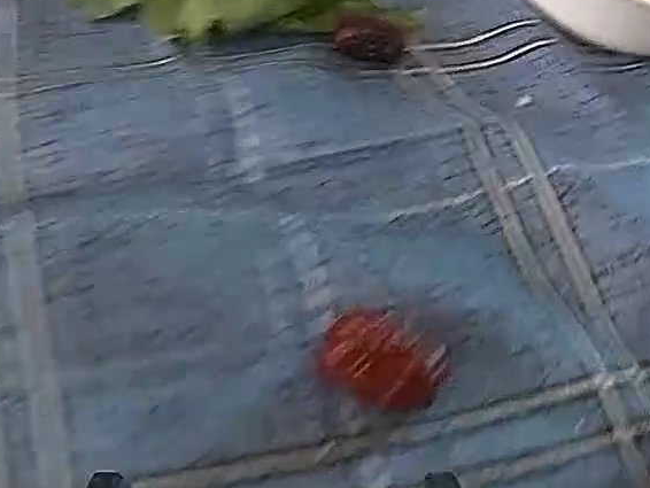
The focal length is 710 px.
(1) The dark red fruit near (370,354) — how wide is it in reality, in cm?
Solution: 2.0
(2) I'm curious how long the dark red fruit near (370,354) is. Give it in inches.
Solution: 1.2
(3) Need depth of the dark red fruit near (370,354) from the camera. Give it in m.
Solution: 0.161
